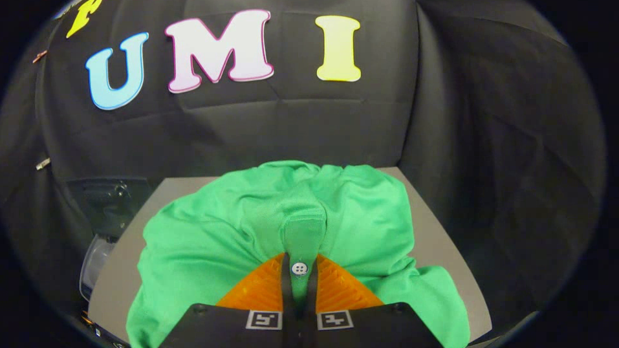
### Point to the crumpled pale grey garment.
I can't spot any crumpled pale grey garment.

### Quick one: depth of the grey table at 440,239? A rough figure will do.
about 21 cm

